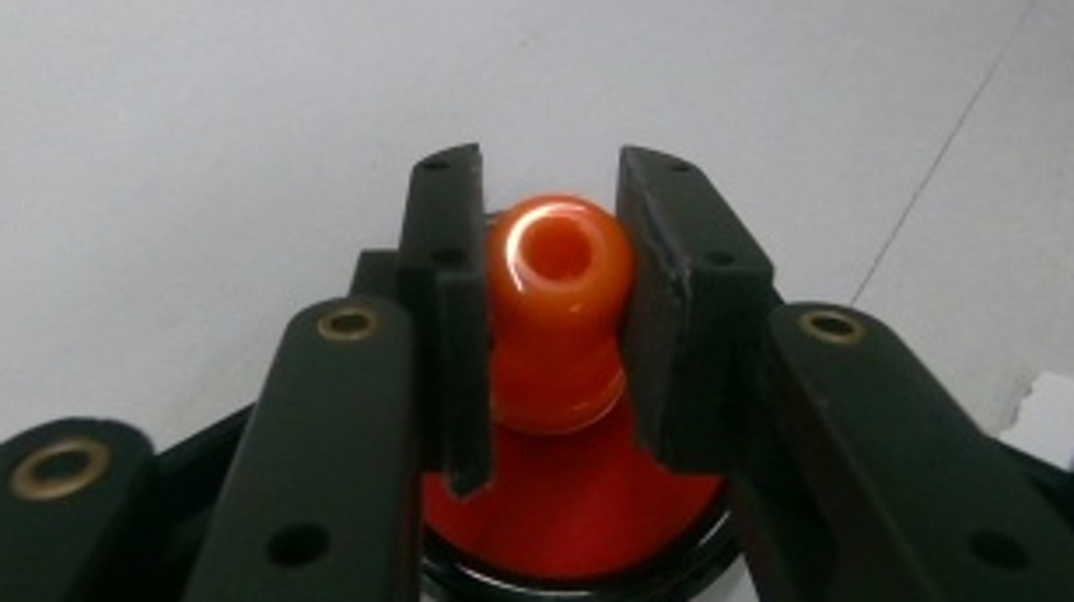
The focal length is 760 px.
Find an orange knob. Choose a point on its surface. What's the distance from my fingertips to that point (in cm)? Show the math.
Where the fingertips would meet: pixel (530, 254), depth ≈ 10.8 cm
Orange knob: pixel (561, 264), depth ≈ 9.7 cm
Forward = object depth − fingertip depth = 9.7 − 10.8 = -1.1 cm
Right of the fingertips ≈ 0.3 cm
Down from the fingertips ≈ 0.2 cm
Total distance = √(forward² + right² + down²) = √((-1.1)² + 0.3² + 0.2²) = 1.2 cm
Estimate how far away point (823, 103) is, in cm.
16.2
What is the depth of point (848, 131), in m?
0.158
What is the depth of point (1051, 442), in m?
0.123
